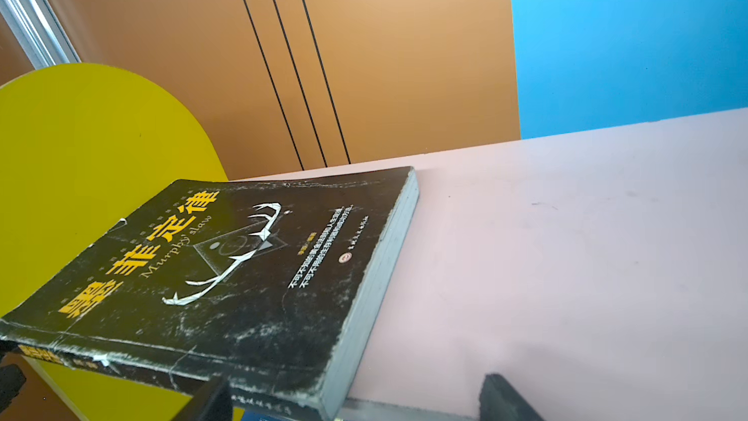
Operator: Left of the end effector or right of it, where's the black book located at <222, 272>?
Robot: left
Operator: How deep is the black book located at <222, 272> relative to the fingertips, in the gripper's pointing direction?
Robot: 7 cm
